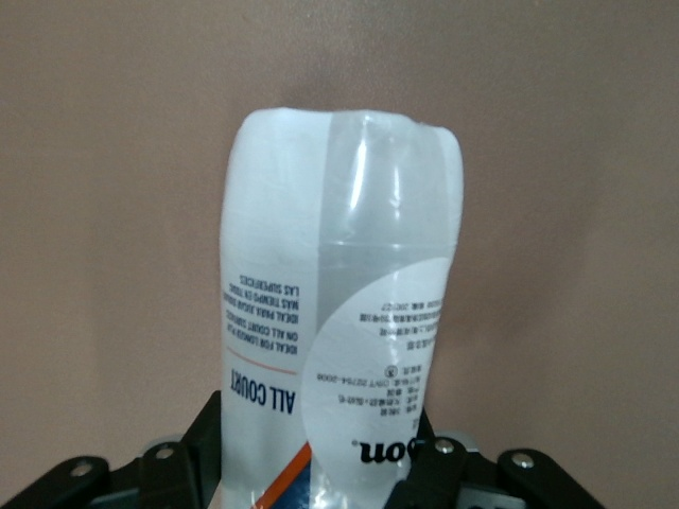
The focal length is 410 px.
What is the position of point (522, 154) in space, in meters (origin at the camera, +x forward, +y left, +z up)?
(0.160, -0.071, 0.040)

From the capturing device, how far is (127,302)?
0.18 metres

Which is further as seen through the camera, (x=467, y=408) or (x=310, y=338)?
(x=467, y=408)

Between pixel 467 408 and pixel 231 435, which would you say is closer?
pixel 231 435

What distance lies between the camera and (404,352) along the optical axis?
106 mm

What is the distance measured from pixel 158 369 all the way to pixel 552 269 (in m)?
0.18

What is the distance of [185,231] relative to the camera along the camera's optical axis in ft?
0.57

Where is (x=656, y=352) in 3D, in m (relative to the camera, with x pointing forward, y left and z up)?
(0.168, -0.130, -0.040)

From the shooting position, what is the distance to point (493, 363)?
0.571 feet

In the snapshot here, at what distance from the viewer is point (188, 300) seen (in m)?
0.18

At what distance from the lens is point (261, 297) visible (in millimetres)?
105

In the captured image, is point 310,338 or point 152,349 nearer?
point 310,338

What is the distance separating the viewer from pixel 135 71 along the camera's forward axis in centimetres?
16.5

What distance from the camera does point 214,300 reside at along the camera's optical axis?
178 millimetres

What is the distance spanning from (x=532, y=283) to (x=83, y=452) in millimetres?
221

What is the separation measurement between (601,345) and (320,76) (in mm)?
158

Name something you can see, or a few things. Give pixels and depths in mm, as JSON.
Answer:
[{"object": "can", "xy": [340, 317], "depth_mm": 103}]
